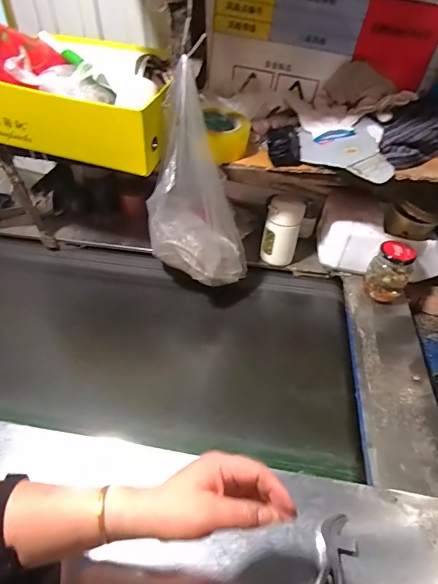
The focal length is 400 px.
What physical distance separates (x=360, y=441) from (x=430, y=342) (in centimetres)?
34.2

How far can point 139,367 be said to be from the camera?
77.9 centimetres

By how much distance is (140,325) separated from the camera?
2.791 ft

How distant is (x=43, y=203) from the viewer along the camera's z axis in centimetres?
94.9

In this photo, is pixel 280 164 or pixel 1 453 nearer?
pixel 1 453

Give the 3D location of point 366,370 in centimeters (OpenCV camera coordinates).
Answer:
(26.9, 14.3, 73.1)

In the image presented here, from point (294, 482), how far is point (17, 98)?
2.392 ft

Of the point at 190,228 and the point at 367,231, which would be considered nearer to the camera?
the point at 190,228

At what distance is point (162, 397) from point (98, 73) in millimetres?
589

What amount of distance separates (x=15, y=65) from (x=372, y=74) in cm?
68.0

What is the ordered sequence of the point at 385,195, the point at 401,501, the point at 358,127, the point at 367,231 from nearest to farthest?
the point at 401,501, the point at 358,127, the point at 367,231, the point at 385,195

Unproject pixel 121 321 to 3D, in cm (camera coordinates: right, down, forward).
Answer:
(-20.7, 6.3, 85.7)

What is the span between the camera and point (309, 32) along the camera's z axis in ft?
2.653

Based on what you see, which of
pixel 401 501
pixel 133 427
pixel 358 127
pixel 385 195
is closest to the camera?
pixel 401 501

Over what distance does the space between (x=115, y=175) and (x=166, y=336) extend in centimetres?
45.9

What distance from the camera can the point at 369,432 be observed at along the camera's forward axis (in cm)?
64.6

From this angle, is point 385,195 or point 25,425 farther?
point 385,195

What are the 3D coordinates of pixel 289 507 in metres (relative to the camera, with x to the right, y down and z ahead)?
(0.064, 0.195, 0.362)

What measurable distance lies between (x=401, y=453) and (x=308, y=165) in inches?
19.81

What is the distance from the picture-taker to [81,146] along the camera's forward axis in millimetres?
683

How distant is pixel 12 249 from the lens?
981mm

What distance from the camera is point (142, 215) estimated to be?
1079 millimetres

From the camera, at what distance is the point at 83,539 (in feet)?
1.159
